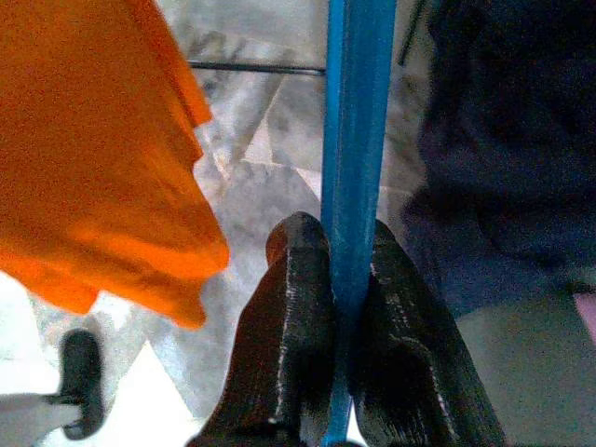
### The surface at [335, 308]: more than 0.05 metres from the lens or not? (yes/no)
Yes.

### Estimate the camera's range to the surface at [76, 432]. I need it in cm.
63.5 centimetres.

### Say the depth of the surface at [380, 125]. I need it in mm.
61 millimetres.

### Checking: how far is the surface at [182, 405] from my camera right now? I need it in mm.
649 millimetres.

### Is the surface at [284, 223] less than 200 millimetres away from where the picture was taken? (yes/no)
Yes.

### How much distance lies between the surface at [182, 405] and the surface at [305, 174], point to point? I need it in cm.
46.4 centimetres.

